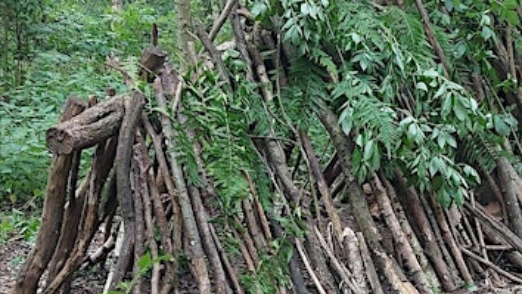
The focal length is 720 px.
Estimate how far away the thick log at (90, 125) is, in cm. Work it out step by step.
Edge pixels: (48, 148), (124, 109)
True size ≈ 36.5 cm
Apparent size = sqrt((124 - 48)^2 + (148 - 109)^2) = 85 px
Depth = focal length * true size / apparent size = 720 * 36.5 / 85 = 309.2 cm
